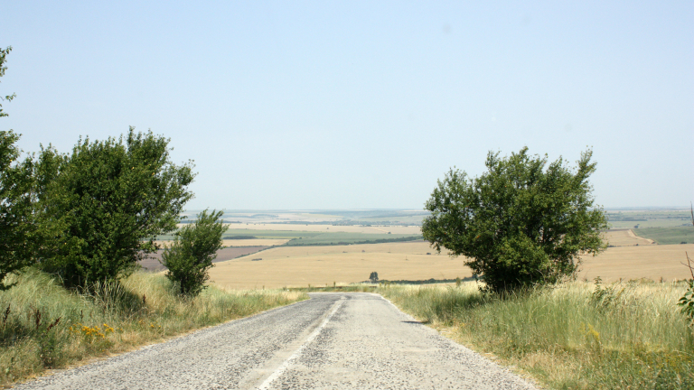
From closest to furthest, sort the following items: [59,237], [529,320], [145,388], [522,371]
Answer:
[145,388] < [522,371] < [529,320] < [59,237]

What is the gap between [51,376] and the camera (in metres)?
6.60

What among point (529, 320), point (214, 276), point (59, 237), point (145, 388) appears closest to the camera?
point (145, 388)

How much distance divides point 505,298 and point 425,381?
31.8ft

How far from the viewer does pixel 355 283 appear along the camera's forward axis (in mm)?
66312

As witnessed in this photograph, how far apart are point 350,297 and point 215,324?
25.7 m

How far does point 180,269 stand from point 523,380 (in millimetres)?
23347

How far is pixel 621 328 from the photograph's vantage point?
26.2 ft

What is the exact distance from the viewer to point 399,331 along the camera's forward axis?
12.7 metres

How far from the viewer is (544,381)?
247 inches

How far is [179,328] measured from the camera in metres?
12.5

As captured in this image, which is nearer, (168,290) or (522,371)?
(522,371)

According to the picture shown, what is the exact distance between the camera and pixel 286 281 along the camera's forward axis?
240 feet

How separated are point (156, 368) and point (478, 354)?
20.6 ft

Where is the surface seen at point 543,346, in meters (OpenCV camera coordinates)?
(3.98, 3.07, 8.38)

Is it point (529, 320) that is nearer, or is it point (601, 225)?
point (529, 320)

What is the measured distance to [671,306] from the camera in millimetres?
8492

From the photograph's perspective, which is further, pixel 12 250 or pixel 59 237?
pixel 59 237

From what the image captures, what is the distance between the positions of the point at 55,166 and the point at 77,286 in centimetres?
407

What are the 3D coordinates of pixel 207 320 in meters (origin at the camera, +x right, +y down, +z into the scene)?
(-4.96, 4.48, 14.68)

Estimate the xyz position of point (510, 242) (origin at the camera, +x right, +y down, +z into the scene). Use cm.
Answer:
(558, 162, 1413)

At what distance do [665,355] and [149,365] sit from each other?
8.51 metres

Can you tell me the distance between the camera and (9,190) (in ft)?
26.4
